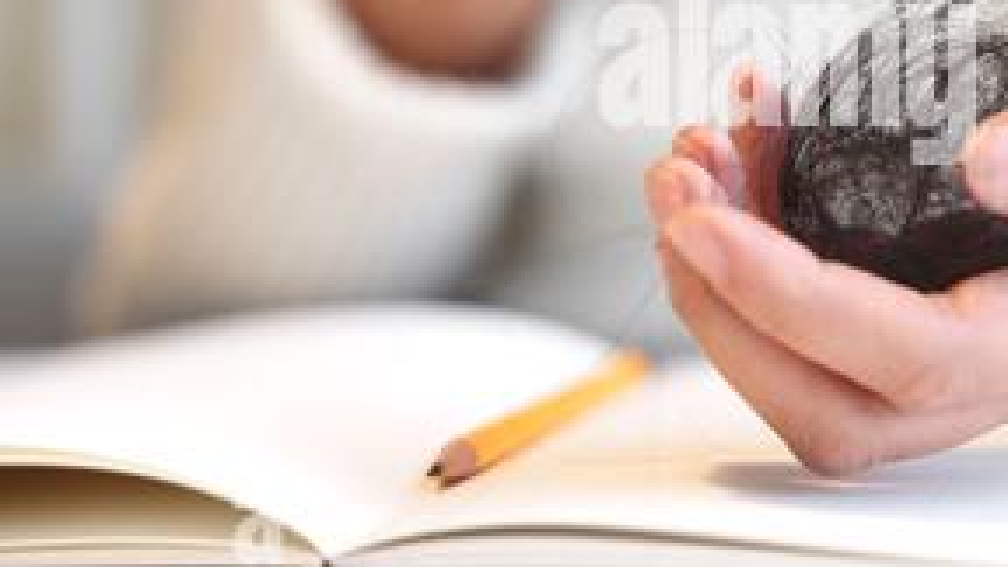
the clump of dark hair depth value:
0.51 metres
